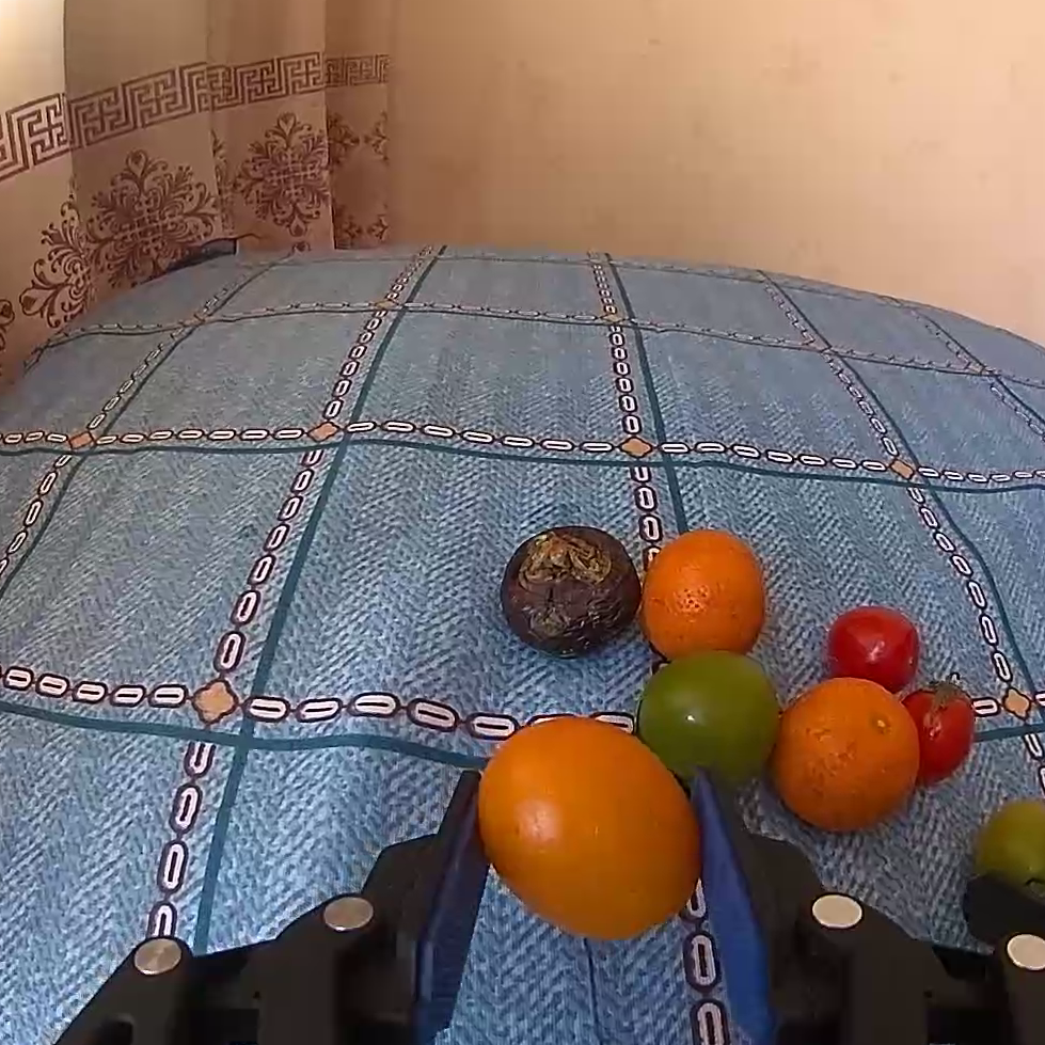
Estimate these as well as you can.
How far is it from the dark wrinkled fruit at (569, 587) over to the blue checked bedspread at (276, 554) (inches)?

3.9

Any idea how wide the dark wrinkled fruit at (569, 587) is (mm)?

39

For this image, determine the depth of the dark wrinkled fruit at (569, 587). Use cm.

17.8

